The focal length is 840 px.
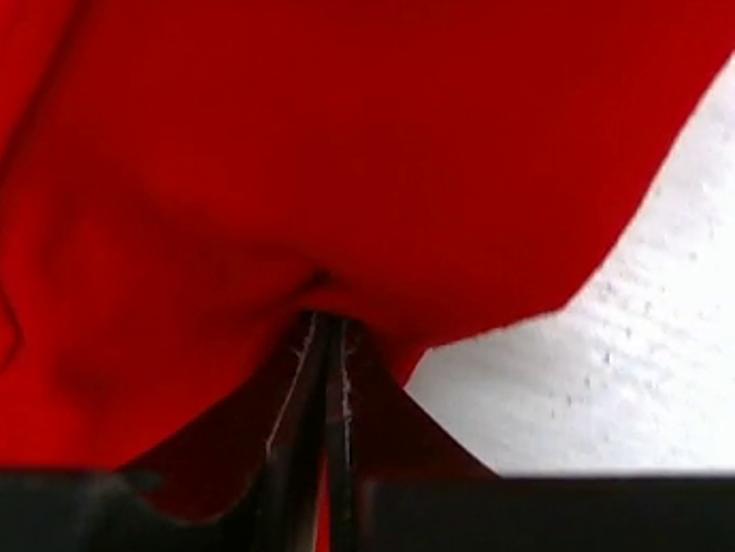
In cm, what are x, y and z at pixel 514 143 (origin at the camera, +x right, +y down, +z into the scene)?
(2.3, -2.1, 12.9)

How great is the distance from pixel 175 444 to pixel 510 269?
0.07 m

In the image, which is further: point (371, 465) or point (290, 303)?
point (290, 303)

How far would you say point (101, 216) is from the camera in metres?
0.14

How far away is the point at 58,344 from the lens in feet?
0.49

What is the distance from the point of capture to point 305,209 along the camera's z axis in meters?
0.13

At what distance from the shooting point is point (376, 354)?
125 millimetres

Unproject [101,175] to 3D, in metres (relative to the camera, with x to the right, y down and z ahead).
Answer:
(-0.044, -0.017, 0.138)

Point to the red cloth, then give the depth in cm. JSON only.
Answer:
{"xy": [216, 35], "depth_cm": 12.9}

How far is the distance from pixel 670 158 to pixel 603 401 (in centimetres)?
4.6

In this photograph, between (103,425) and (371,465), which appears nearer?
(371,465)

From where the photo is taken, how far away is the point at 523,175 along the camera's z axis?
0.13 metres

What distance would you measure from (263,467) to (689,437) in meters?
0.10

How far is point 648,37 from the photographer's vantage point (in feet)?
0.40

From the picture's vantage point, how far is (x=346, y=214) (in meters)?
0.13

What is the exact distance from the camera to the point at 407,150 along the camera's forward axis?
0.431 ft

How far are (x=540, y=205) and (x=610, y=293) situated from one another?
0.02 metres

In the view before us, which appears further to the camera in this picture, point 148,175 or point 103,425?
point 103,425
